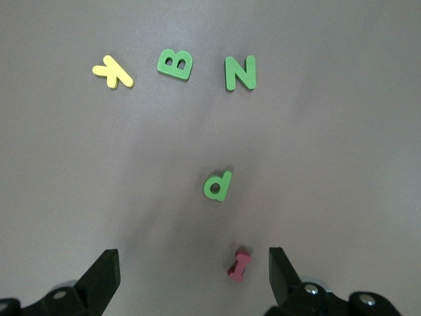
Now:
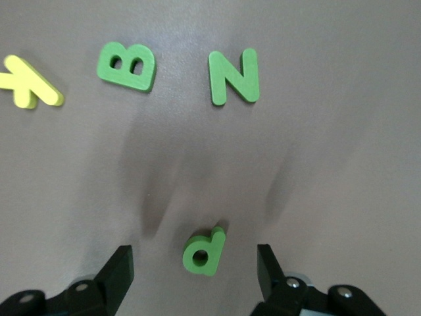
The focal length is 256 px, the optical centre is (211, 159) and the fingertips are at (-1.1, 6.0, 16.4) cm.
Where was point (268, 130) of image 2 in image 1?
[261, 108]
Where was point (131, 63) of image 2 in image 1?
[177, 62]
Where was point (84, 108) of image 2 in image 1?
[146, 89]
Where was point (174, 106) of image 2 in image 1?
[202, 90]
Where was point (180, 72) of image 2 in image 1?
[207, 68]
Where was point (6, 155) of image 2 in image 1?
[98, 117]
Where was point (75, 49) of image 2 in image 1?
[145, 51]
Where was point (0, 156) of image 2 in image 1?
[94, 117]
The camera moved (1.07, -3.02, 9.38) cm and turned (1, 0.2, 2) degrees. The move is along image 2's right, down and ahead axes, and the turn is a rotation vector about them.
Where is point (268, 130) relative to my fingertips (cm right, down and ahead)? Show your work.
In image 1: (261, 108)
Lens distortion: small
With the camera's turn undone = (261, 108) rotated by (-1, -0.2, -2) degrees = (258, 111)
Parallax in y = 111 - 130 = -19 px
Pixels from centre = 111 - 159 = -48 px
Depth = (focal length * move down - pixels from centre * move ahead) / parallax = (256 * (-3.02) - (-48) * 9.38) / (-19) = (-773.12 - (-450.24)) / (-19) = -322.88 / (-19) = 17.0 cm
Right of the camera = (x - centre x) * depth / focal length = (268 - 211) * 17.0 / 256 = 3.8 cm
Down from the camera = (y - centre y) * depth / focal length = (130 - 159) * 17.0 / 256 = -1.9 cm
From the fingertips = (right, down, depth) - fingertips = (3.8, -1.9, 17.0) - (-1.1, 6.0, 16.4) = (4.9, -7.9, 0.6) cm
Would closing now pinch that exact spot? no
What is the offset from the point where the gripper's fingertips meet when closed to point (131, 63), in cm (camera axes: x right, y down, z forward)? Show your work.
In image 1: (177, 62)
Lens distortion: small
With the camera's turn undone = (177, 62) rotated by (-1, -0.2, -2) degrees = (173, 68)
Parallax in x = 173 - 131 = 42 px
Pixels from centre = 173 - 211 = -38 px
Depth = (focal length * move right - pixels from centre * move ahead) / parallax = (256 * 1.07 - (-38) * 9.38) / 42 = (273.92 - (-356.44)) / 42 = 630.36 / 42 = 15.0 cm
Right of the camera = (x - centre x) * depth / focal length = (131 - 211) * 15.0 / 256 = -4.7 cm
Down from the camera = (y - centre y) * depth / focal length = (63 - 159) * 15.0 / 256 = -5.6 cm
From the fingertips = (right, down, depth) - fingertips = (-4.7, -5.6, 15.0) - (-1.1, 6.0, 16.4) = (-3.6, -11.6, -1.4) cm
Would closing now pinch that exact spot? no
